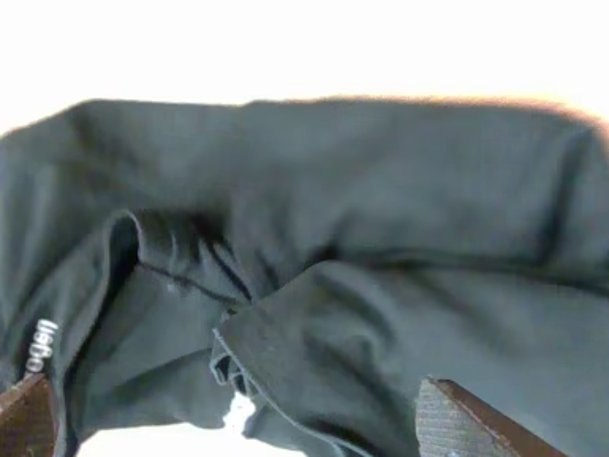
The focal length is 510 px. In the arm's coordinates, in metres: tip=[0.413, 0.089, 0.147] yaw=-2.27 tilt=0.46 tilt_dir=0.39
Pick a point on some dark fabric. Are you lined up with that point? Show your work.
Dark fabric: pixel (336, 247)
Going straight down, the gripper lands at: (389, 220)
Offset right in the picture ≈ -0.024 m
Offset up in the picture ≈ -0.016 m
Picture right, in the arm's axes = (cos(yaw), sin(yaw)) = (cos(-2.27), sin(-2.27)) = (-0.644, -0.765)
Picture up, in the arm's axes = (-sin(yaw), cos(yaw)) = (0.765, -0.644)
Move = offset right × picture right + offset up × picture up = -0.024 × (-0.644, -0.765) + (-0.016) × (0.765, -0.644) = (0.003, 0.029) m
Goal = tip + move = (0.413, 0.089) + (0.003, 0.029) = (0.416, 0.118) m
Length of the move = √(0.003² + 0.029²) = 0.029 m
Lined up (within 0.02 m)? 0.029 ≥ 0.02, so no
